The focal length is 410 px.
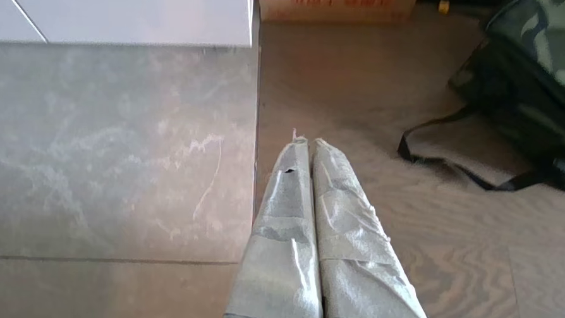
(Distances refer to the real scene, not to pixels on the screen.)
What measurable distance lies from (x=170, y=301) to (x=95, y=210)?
0.206 metres

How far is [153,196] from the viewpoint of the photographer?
711 millimetres

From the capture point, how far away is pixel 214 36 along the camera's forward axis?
686 millimetres

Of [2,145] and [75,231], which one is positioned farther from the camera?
[2,145]

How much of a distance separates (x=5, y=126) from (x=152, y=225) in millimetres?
351

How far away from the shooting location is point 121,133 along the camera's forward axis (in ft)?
2.472

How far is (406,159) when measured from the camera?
760 millimetres

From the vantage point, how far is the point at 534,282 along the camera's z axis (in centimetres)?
68.6

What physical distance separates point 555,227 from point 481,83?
285mm

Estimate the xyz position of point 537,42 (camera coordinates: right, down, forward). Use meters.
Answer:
(0.398, -0.181, 0.653)

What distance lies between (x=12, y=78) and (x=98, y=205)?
33.1 cm

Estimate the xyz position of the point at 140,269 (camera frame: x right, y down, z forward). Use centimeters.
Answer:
(-23.6, 18.3, 66.3)

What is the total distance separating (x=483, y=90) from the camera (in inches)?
29.29

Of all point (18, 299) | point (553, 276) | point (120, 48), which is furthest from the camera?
point (120, 48)

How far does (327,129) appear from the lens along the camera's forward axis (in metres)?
0.776

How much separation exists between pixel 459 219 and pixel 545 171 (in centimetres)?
16.3

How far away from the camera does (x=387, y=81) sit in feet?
2.687

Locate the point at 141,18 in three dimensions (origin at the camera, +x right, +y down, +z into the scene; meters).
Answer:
(-0.223, -0.221, 0.645)

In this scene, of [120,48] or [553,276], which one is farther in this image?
[120,48]

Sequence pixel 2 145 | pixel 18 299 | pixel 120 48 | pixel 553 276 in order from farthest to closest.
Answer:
pixel 120 48 > pixel 2 145 > pixel 553 276 > pixel 18 299

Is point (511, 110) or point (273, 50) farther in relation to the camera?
point (273, 50)

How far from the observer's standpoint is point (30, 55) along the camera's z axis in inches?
31.86

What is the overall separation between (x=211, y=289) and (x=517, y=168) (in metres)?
0.590
